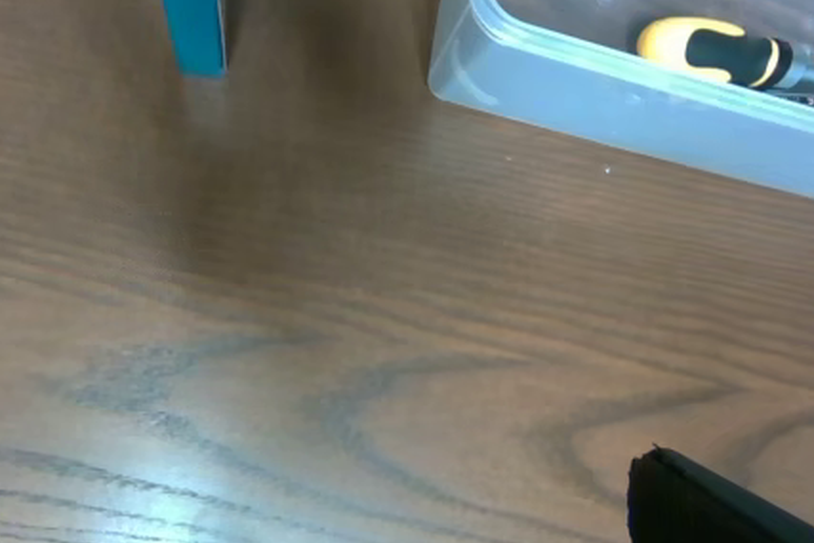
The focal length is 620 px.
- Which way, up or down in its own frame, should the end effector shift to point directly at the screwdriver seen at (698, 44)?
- Go up.
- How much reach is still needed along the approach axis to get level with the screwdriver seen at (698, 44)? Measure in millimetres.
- About 236 millimetres, forward only.
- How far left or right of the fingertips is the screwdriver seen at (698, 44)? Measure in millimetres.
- I'd say 177 millimetres right.
